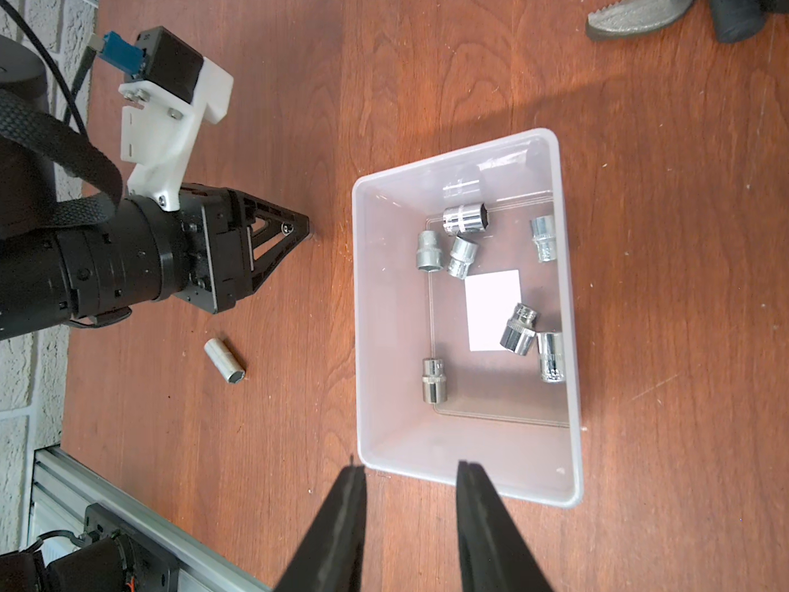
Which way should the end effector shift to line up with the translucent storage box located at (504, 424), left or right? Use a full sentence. Compared with the jaws, the translucent storage box located at (504, 424) is off to the right.
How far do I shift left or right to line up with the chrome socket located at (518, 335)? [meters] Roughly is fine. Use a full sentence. The left-right offset of the chrome socket located at (518, 335) with respect to the end effector is 0.06 meters right.
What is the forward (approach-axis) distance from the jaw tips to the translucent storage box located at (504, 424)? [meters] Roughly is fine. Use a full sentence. The gripper's remaining advance to be level with the translucent storage box located at (504, 424) is 0.10 meters.
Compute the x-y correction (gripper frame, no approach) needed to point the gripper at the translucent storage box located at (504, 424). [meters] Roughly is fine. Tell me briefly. Move 0.05 meters right and 0.09 meters down.
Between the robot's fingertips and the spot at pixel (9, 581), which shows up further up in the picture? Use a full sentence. The robot's fingertips are further up in the picture.
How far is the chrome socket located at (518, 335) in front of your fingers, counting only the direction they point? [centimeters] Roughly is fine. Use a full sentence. The approach-axis offset between the TCP and the chrome socket located at (518, 335) is 11 centimeters.
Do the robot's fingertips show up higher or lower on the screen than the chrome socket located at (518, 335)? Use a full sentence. The robot's fingertips are lower in the photo.
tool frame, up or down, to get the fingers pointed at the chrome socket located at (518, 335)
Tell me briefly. You'd move down.
